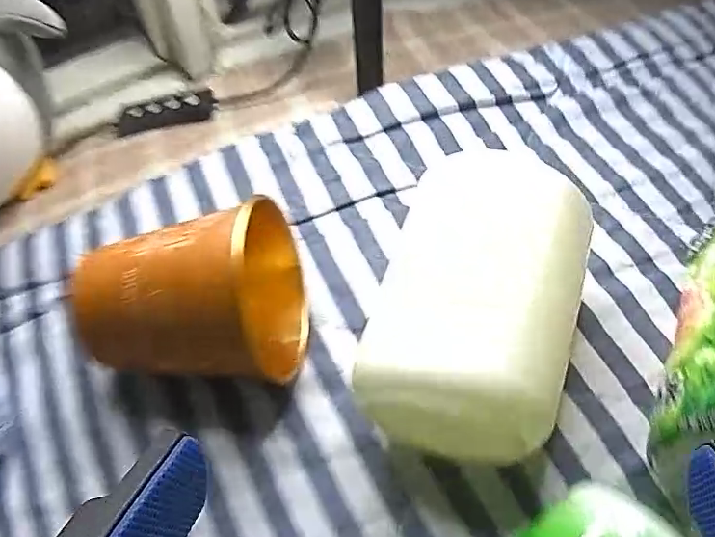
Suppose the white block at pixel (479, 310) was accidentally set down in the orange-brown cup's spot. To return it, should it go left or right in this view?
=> Right.
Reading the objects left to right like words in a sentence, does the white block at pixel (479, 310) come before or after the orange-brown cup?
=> After.
